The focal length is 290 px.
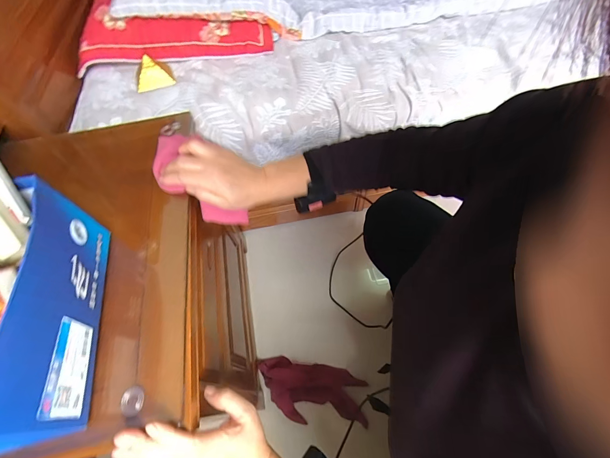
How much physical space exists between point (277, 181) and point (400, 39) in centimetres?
56.0

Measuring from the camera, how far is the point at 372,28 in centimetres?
73.6

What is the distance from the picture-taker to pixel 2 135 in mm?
503

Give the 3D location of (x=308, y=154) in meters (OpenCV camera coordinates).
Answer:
(0.005, -0.114, 0.440)

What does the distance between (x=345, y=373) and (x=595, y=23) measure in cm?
99.2

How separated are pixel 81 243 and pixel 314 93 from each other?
50.2cm

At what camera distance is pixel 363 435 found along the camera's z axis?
0.66 m

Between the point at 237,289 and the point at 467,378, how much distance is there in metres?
0.63

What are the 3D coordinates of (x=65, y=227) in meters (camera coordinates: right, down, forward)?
(-0.261, -0.002, 0.312)

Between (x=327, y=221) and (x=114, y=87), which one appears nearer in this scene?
(x=114, y=87)

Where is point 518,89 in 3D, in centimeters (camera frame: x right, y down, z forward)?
(47.6, -31.2, 64.0)

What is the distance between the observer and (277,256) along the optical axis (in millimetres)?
974

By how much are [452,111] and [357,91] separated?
21.1 cm

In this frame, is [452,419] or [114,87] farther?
[114,87]

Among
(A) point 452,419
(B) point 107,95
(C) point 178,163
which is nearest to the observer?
(A) point 452,419

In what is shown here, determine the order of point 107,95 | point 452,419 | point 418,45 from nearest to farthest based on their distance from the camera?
1. point 452,419
2. point 107,95
3. point 418,45

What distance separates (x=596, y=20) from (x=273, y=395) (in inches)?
44.49

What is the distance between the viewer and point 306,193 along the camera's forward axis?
452mm

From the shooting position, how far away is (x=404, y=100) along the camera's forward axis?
614mm

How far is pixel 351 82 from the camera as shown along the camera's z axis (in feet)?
2.08

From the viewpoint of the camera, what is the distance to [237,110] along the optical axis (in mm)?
589

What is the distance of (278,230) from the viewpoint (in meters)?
0.96

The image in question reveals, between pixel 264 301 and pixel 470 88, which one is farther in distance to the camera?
pixel 264 301
